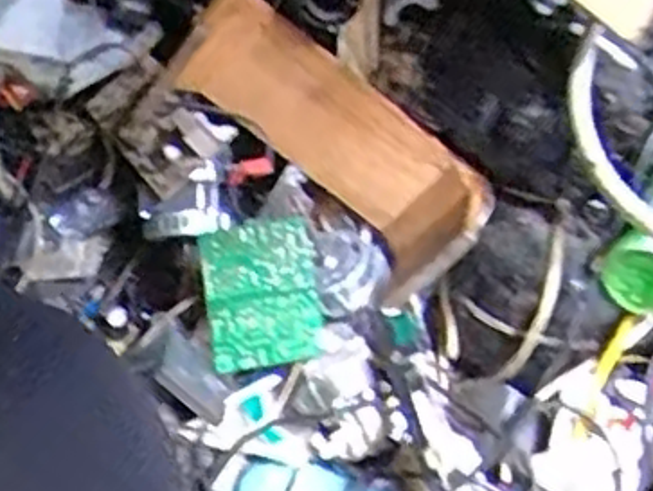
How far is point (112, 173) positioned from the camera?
0.91 metres

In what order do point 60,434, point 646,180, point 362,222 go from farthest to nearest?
point 362,222 → point 646,180 → point 60,434

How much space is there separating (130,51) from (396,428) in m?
0.43

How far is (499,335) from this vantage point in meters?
0.91

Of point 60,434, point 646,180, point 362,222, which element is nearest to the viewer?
point 60,434

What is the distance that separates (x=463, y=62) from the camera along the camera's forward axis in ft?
2.98

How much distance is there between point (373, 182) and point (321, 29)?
5.88 inches

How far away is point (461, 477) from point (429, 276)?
0.17m

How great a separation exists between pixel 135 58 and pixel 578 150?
422 millimetres

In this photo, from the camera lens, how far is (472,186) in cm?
92.4

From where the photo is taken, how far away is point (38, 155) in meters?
0.89

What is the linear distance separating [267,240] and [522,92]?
25.5 centimetres

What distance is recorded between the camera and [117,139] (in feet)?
2.97

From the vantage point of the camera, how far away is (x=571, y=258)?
0.88 metres

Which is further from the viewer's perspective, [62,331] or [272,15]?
[272,15]

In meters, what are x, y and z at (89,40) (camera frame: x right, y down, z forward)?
(-0.226, -0.196, 0.946)

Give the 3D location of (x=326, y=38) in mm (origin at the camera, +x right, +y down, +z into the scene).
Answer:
(0, -187, 902)

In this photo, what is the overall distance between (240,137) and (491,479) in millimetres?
380

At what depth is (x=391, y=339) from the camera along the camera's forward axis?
0.90 metres

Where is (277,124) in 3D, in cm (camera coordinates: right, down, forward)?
(-4.6, -11.5, 95.5)

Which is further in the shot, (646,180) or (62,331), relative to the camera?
(646,180)

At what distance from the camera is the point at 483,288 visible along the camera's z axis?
911 millimetres

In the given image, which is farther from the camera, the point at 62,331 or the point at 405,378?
the point at 405,378
